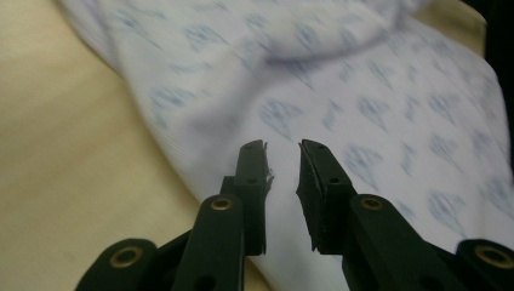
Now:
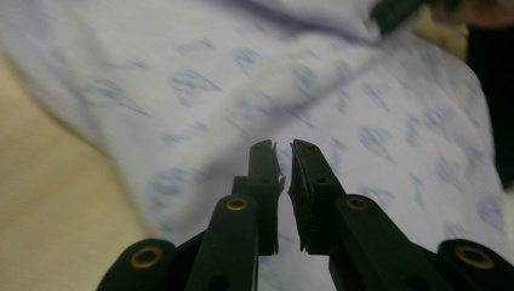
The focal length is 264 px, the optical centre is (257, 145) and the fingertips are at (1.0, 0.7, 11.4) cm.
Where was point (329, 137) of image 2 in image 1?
[326, 99]
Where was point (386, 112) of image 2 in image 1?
[387, 87]
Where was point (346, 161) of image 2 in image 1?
[340, 122]
